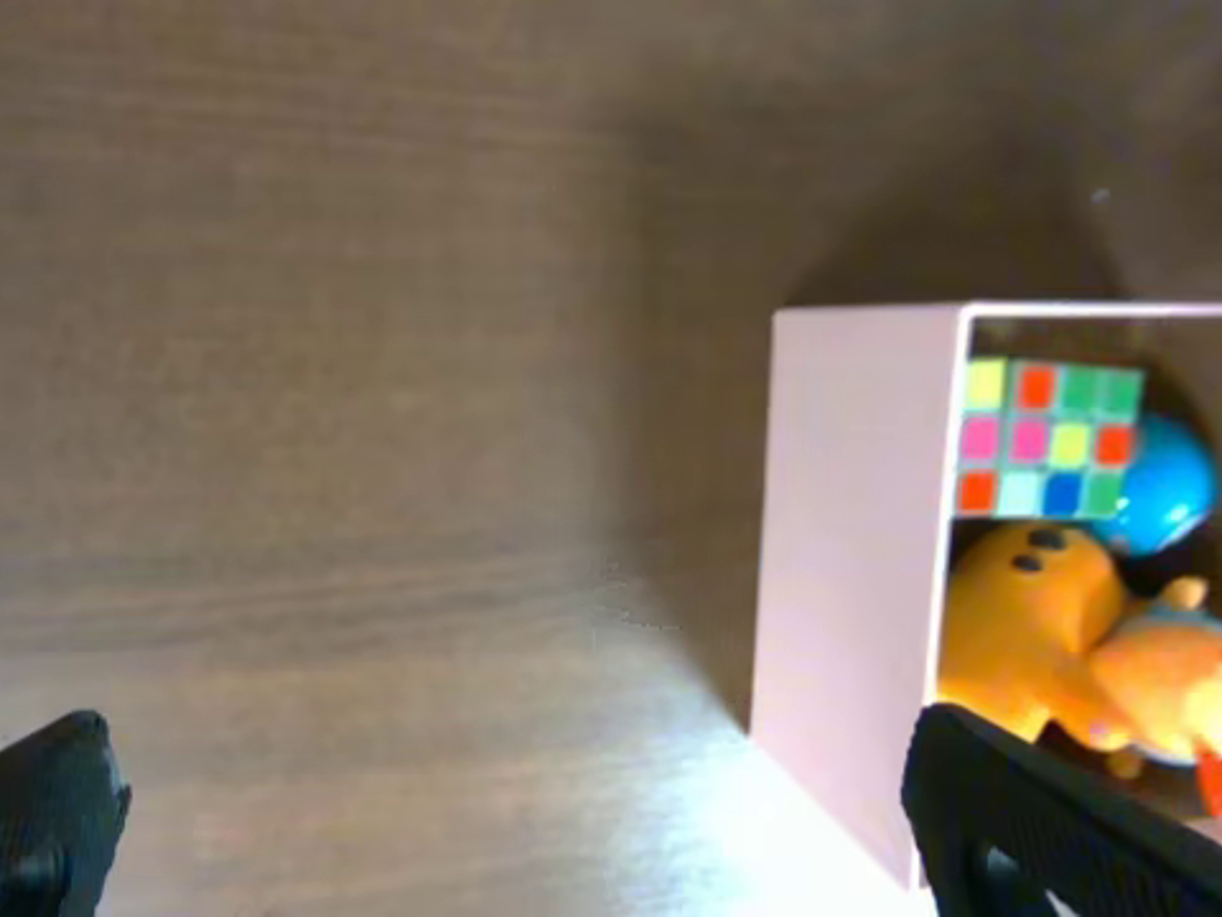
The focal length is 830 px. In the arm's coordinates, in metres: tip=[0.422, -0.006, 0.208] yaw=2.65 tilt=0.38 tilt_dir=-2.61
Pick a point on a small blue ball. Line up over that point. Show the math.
Small blue ball: at (1172, 482)
Where the gripper would land: (399, 474)
Gap right in the image ≈ 0.292 m
Gap up in the image ≈ 0.000 m
Image right, in the arm's axes = (cos(yaw), sin(yaw)) = (cos(2.65), sin(2.65)) = (-0.882, 0.472)
Image up, in the arm's axes = (-sin(yaw), cos(yaw)) = (-0.472, -0.882)
Move = gap right · image right + gap up · image up = 0.292 · (-0.882, 0.472) + 0.000 · (-0.472, -0.882) = (-0.258, 0.138) m
Goal = tip + move = (0.422, -0.006) + (-0.258, 0.138) = (0.164, 0.132) m
Distance to move = √((-0.258)² + 0.138²) = 0.293 m
Lined up before moving (within 0.02 m)? 0.293 ≥ 0.02, so no
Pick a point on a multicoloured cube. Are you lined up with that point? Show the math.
Multicoloured cube: at (1047, 411)
Where the gripper would land: (399, 474)
Gap right in the image ≈ 0.231 m
Gap up in the image ≈ 0.027 m
Image right, in the arm's axes = (cos(yaw), sin(yaw)) = (cos(2.65), sin(2.65)) = (-0.882, 0.472)
Image up, in the arm's axes = (-sin(yaw), cos(yaw)) = (-0.472, -0.882)
Move = gap right · image right + gap up · image up = 0.231 · (-0.882, 0.472) + 0.027 · (-0.472, -0.882) = (-0.216, 0.085) m
Goal = tip + move = (0.422, -0.006) + (-0.216, 0.085) = (0.206, 0.079) m
Distance to move = √((-0.216)² + 0.085²) = 0.232 m
Lined up (within 0.02 m)? 0.232 ≥ 0.02, so no
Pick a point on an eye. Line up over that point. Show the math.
Eye: at (1047, 538)
Where the gripper would land: (399, 474)
Gap right in the image ≈ 0.248 m
Gap up in the image ≈ -0.024 m
Image right, in the arm's axes = (cos(yaw), sin(yaw)) = (cos(2.65), sin(2.65)) = (-0.882, 0.472)
Image up, in the arm's axes = (-sin(yaw), cos(yaw)) = (-0.472, -0.882)
Move = gap right · image right + gap up · image up = 0.248 · (-0.882, 0.472) + (-0.024) · (-0.472, -0.882) = (-0.207, 0.138) m
Goal = tip + move = (0.422, -0.006) + (-0.207, 0.138) = (0.215, 0.132) m
Distance to move = √((-0.207)² + 0.138²) = 0.249 m
Lined up before moving (within 0.02 m)? 0.249 ≥ 0.02, so no
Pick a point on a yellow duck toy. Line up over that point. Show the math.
Yellow duck toy: at (1075, 653)
Where the gripper would land: (399, 474)
Gap right in the image ≈ 0.243 m
Gap up in the image ≈ -0.062 m
Image right, in the arm's axes = (cos(yaw), sin(yaw)) = (cos(2.65), sin(2.65)) = (-0.882, 0.472)
Image up, in the arm's axes = (-sin(yaw), cos(yaw)) = (-0.472, -0.882)
Move = gap right · image right + gap up · image up = 0.243 · (-0.882, 0.472) + (-0.062) · (-0.472, -0.882) = (-0.185, 0.169) m
Goal = tip + move = (0.422, -0.006) + (-0.185, 0.169) = (0.237, 0.163) m
Distance to move = √((-0.185)² + 0.169²) = 0.251 m
Lined up before moving (within 0.02 m)? 0.251 ≥ 0.02, so no
